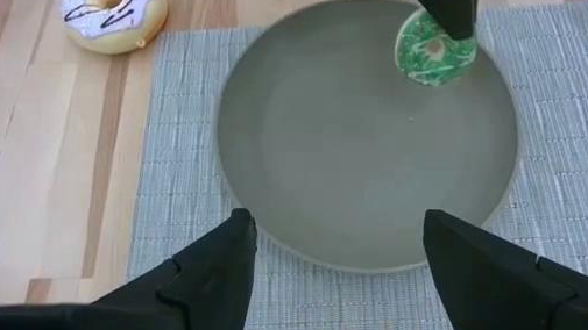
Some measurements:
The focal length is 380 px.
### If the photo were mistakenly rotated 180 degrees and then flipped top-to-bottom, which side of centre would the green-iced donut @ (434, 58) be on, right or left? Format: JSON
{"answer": "left"}

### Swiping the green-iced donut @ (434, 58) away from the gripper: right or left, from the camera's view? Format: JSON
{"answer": "right"}

